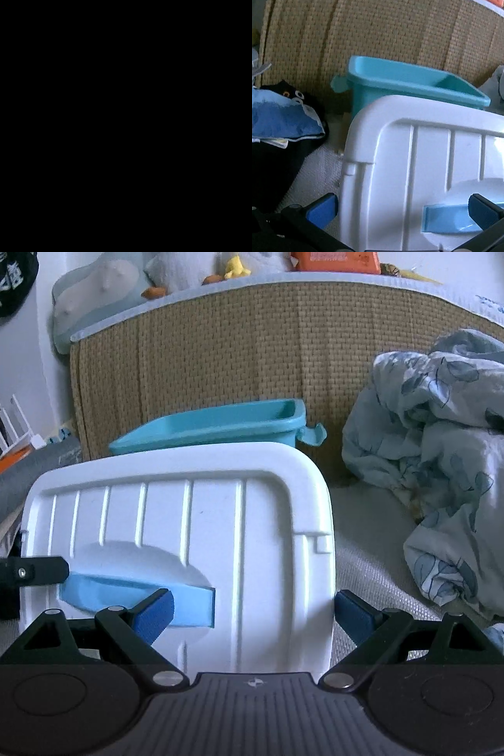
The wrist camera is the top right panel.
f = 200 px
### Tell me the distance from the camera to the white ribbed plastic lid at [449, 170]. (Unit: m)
~0.154 metres.

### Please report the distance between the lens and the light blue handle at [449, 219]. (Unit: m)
~0.140 metres.

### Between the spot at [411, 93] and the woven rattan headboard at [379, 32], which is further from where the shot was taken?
The woven rattan headboard at [379, 32].

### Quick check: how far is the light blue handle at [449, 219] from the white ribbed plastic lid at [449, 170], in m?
~0.040 metres.

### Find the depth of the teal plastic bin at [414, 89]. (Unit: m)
~0.292 metres.

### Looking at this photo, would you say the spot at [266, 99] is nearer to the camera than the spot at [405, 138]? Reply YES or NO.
NO.

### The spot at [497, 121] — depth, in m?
~0.178 metres.

